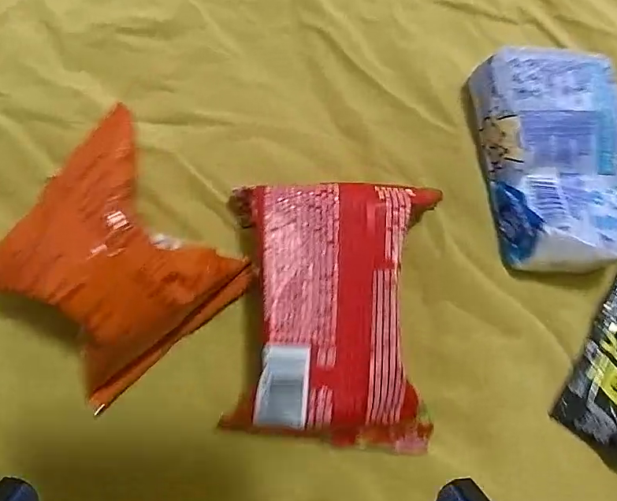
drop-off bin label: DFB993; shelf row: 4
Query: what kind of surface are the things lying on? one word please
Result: cloth
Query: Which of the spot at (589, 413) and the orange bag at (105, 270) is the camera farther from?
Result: the spot at (589, 413)
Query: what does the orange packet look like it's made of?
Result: it looks like it's made of thin, shiny plastic film.
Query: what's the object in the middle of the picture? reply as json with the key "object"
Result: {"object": "red packet"}
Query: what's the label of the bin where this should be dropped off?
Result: bin label DFB993
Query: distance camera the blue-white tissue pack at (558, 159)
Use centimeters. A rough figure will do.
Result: approx. 18 cm
